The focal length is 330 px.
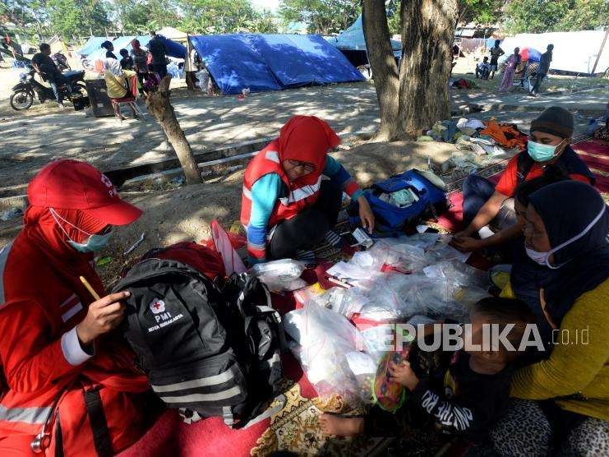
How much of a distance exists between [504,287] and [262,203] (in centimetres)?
178

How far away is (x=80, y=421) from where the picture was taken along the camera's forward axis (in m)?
1.38

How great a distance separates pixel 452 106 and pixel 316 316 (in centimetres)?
1029

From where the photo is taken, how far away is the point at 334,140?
249 cm

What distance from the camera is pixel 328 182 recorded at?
3046 millimetres

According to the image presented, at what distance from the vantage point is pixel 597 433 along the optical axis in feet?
4.18

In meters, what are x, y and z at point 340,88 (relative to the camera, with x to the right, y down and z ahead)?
(1.56, -6.03, 14.38)

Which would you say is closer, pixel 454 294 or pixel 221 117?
pixel 454 294

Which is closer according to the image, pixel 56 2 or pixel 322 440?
pixel 322 440

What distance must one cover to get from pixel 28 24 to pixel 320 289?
7326 centimetres

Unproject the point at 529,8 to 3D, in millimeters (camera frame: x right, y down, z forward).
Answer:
(23769, -23178, 34930)

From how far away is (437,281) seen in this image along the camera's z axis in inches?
95.0

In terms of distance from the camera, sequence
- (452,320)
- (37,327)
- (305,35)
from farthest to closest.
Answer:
(305,35) → (452,320) → (37,327)

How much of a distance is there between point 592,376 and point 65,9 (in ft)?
213

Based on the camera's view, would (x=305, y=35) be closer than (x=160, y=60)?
No

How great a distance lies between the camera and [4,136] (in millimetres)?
7557

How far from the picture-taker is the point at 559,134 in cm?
242

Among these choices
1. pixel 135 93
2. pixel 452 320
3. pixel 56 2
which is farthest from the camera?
pixel 56 2

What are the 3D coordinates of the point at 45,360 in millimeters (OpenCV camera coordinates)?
(-957, 489, 1255)

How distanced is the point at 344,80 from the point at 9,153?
13.1 m

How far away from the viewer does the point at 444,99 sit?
6.06 m

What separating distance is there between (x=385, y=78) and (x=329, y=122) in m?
2.58

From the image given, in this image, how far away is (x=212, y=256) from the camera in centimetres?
256
